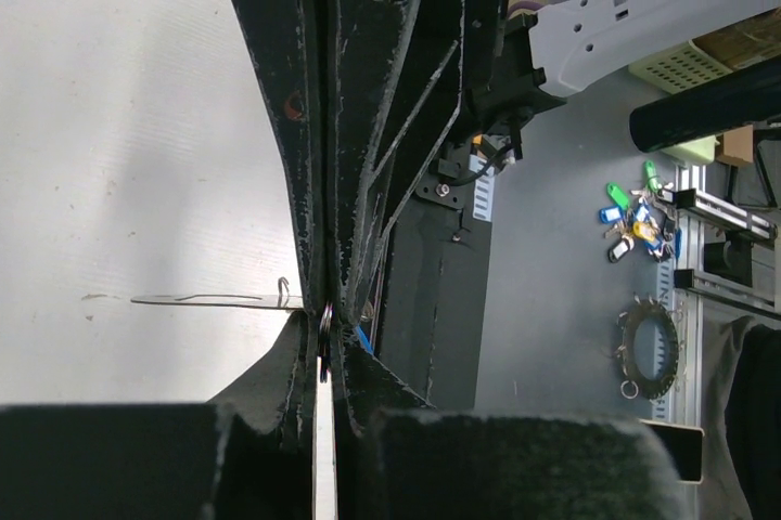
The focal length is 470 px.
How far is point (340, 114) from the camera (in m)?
0.103
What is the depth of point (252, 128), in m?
0.426
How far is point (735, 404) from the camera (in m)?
0.882
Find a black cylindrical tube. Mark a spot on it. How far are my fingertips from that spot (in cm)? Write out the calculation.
Where the fingertips would meet: pixel (325, 322), depth ≈ 14.9 cm
Black cylindrical tube: pixel (738, 100), depth ≈ 58.8 cm
Ahead = object depth − fingertip depth = 58.8 − 14.9 = 43.9 cm
Right of the fingertips ≈ 51.7 cm
Down from the fingertips ≈ -22.6 cm
Straight-line distance = √(ahead² + right² + down²) = √(43.9² + 51.7² + (-22.6)²) = 71.5 cm
